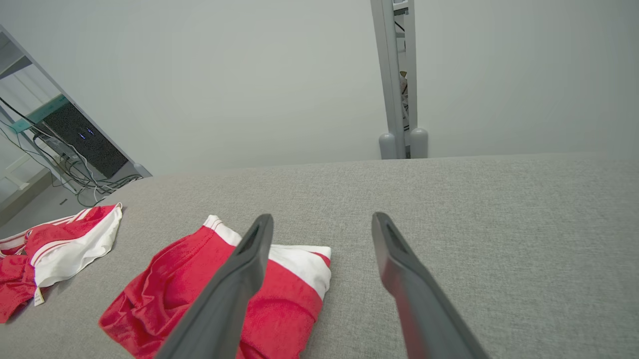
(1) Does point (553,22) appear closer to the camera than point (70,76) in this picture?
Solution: yes
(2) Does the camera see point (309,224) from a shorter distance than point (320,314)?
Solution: no
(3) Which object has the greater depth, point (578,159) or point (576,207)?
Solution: point (578,159)
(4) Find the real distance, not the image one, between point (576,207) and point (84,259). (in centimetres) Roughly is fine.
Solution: 60
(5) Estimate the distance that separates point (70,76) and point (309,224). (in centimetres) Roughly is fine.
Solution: 94
